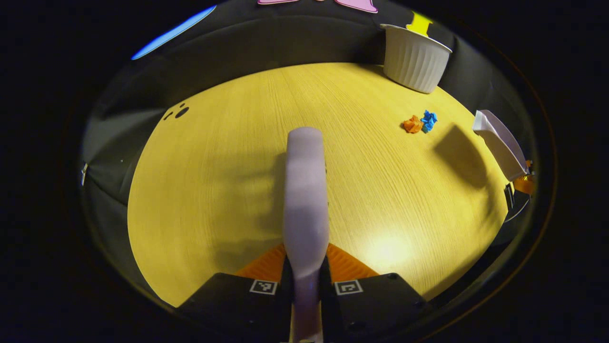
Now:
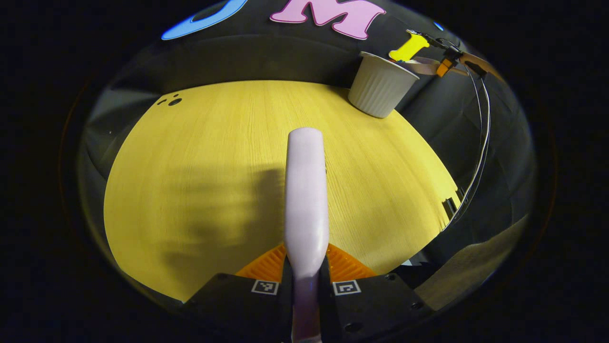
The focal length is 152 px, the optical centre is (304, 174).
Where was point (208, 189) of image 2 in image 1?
hidden
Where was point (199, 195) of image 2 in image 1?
hidden
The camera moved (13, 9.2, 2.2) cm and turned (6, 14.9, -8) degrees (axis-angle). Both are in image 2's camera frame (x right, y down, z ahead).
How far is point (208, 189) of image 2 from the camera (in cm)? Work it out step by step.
Match in image 1: hidden, so can't triangulate
Estimated depth ≈ 21.2 cm
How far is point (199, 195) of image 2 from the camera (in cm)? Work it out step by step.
Match in image 1: hidden, so can't triangulate
Estimated depth ≈ 20.3 cm
